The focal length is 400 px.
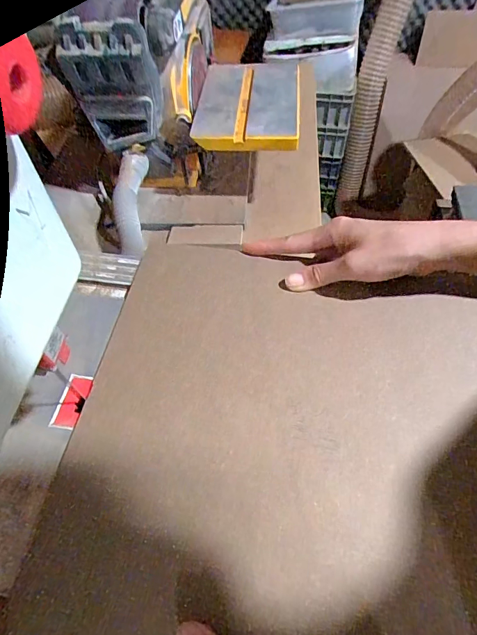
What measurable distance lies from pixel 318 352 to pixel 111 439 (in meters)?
0.171

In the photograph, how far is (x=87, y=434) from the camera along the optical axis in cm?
28.9

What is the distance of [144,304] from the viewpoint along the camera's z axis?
354 millimetres

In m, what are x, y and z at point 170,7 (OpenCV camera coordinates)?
(-0.088, -0.403, 0.514)

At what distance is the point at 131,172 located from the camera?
1.993 feet

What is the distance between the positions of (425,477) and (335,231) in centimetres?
20.4

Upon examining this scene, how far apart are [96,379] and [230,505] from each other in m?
0.142

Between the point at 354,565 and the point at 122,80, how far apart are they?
0.591m

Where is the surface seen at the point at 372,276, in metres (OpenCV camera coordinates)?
(0.111, -0.034, 0.329)

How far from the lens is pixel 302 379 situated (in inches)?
12.12

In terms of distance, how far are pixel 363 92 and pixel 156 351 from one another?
166.3 cm

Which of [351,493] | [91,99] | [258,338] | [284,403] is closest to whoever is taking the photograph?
[351,493]

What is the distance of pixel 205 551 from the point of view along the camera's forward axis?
0.244 metres

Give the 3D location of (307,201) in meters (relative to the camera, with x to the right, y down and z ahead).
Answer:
(0.125, -0.208, 0.713)

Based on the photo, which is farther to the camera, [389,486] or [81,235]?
[81,235]

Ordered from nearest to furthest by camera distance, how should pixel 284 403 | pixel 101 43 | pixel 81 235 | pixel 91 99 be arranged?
pixel 284 403
pixel 101 43
pixel 91 99
pixel 81 235

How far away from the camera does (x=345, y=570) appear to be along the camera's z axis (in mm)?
237

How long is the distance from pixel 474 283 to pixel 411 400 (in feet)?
0.414

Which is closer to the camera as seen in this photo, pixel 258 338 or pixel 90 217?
pixel 258 338

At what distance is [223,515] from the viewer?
0.255 metres

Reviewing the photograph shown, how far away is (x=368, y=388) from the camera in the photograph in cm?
30.4

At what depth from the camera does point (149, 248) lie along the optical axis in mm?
387

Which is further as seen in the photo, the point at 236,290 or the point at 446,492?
the point at 236,290
